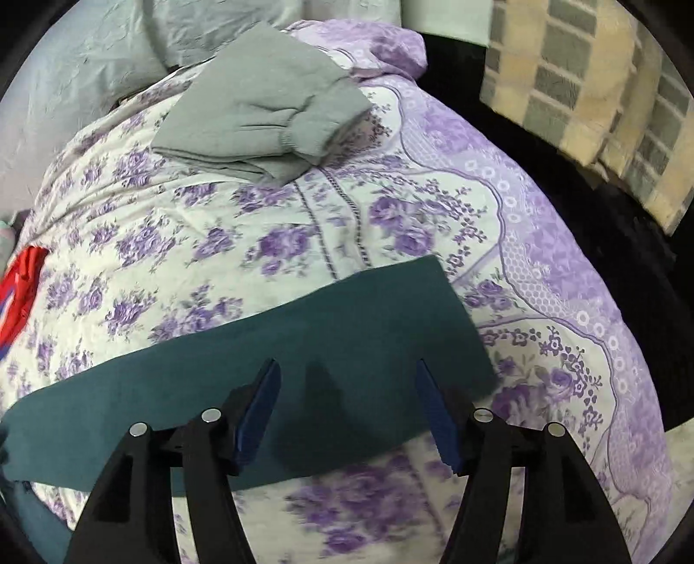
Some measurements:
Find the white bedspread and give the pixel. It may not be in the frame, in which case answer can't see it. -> (182, 242)
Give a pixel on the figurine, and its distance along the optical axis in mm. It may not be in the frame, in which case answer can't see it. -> can't see it
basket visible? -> no
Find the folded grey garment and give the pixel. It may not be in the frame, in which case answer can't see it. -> (260, 116)
